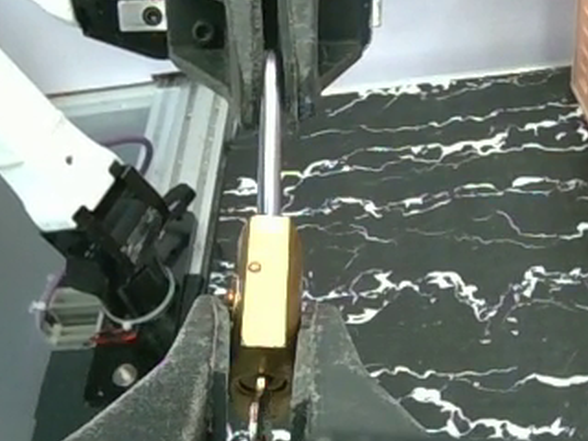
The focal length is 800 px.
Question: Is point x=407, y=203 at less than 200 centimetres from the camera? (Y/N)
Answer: Y

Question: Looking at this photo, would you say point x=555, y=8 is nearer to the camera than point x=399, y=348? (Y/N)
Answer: N

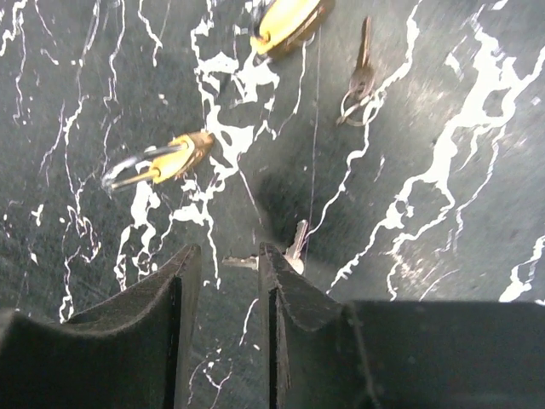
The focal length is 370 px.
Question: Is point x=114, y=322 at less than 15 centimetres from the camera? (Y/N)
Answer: Y

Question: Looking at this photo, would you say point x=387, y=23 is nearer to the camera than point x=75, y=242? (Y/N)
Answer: Y

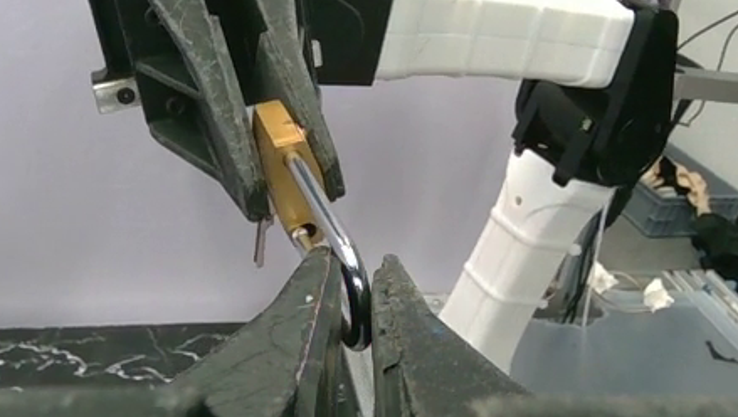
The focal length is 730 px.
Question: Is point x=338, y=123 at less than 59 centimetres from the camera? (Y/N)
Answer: N

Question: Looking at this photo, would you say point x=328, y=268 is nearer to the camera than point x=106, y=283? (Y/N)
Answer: Y

